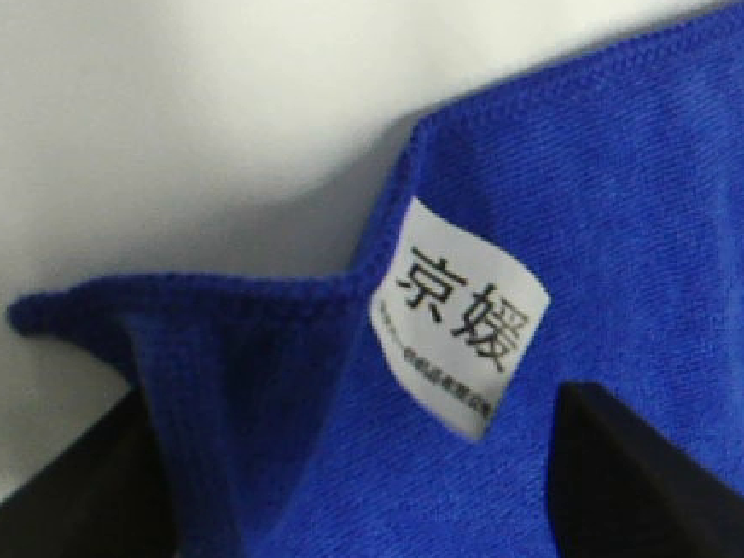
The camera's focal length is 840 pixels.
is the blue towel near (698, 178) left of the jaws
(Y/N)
N
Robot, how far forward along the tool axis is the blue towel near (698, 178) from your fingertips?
Around 4.4 cm forward.
